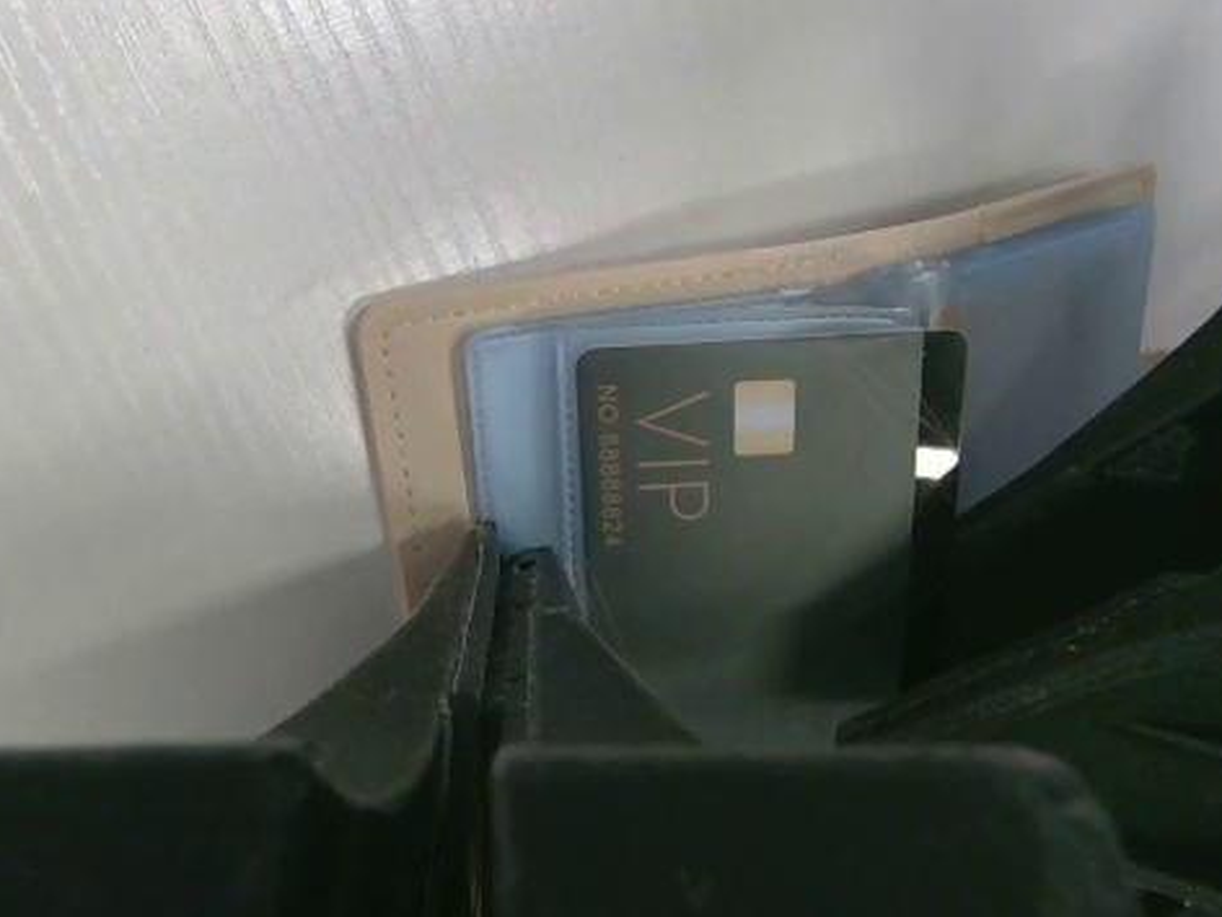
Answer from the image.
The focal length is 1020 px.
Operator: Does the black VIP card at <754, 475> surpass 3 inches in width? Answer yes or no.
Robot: No
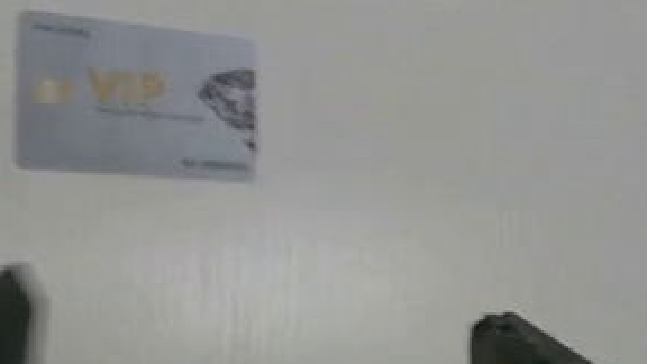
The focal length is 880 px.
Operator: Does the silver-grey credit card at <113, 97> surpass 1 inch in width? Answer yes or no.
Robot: Yes
